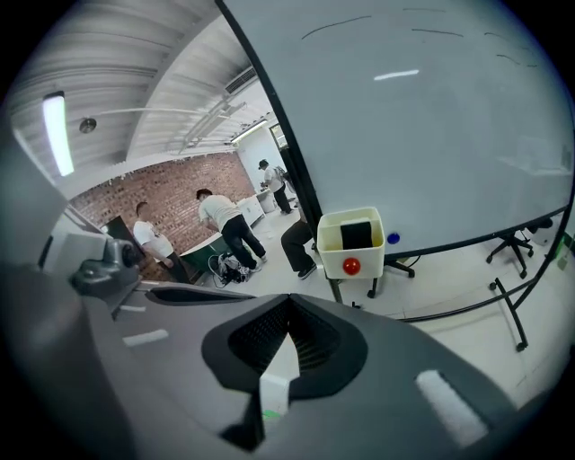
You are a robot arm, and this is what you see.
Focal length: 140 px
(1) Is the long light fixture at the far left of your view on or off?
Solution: The light fixture is on.
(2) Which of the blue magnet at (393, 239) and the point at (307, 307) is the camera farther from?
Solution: blue magnet at (393, 239)
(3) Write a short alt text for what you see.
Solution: Fisheye view of a whiteboard and people in a brick-walled room
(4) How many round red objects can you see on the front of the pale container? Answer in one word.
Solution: One
